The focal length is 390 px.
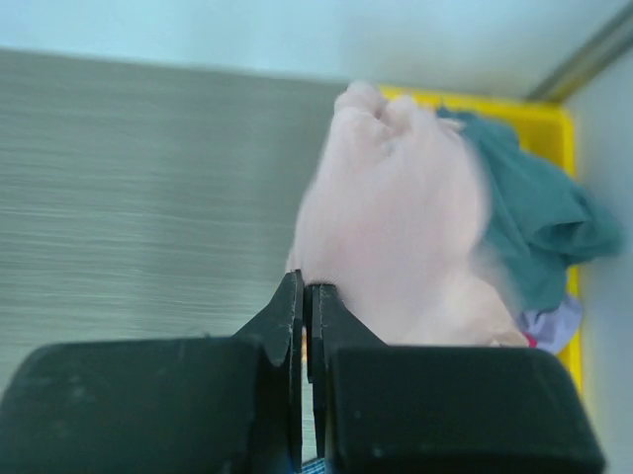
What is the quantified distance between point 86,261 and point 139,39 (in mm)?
268

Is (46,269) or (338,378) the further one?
(46,269)

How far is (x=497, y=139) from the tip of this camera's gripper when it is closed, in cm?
28.1

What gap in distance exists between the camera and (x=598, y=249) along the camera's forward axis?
369mm

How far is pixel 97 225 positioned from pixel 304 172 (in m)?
0.254

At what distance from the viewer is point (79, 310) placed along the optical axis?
1.430 feet

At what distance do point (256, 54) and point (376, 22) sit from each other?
0.151 metres

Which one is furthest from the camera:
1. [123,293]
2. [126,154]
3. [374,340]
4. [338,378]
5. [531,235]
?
[126,154]

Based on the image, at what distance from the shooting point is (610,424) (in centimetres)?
35.4

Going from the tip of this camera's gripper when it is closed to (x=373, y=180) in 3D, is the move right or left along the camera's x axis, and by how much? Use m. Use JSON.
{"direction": "right", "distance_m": 0.027}

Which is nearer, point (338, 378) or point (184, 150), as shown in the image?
point (338, 378)

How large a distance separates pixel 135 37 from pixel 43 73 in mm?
144

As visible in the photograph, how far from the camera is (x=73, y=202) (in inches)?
18.03

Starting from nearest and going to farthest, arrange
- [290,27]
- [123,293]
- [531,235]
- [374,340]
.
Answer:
[374,340] → [531,235] → [290,27] → [123,293]

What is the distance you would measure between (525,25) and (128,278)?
19.86 inches

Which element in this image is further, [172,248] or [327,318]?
[172,248]

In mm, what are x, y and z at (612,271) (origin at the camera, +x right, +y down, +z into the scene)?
(283, 33, 368)

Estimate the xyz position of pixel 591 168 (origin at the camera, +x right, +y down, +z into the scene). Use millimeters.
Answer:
(291, -73, 406)

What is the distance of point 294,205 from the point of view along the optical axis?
471mm

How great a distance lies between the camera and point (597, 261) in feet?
1.271

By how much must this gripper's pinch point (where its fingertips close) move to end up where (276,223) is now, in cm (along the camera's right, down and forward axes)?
(-4.7, -3.4, 31.7)

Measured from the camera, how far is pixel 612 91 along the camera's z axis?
387mm

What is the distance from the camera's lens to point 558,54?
42.0 cm

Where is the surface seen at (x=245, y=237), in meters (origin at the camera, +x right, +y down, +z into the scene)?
(-0.086, 0.001, 0.462)

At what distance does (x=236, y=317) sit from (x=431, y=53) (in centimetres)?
37.5

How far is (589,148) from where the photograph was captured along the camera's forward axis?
412 mm

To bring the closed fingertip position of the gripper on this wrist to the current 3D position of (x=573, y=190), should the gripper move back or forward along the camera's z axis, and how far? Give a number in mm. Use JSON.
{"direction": "forward", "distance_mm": 187}
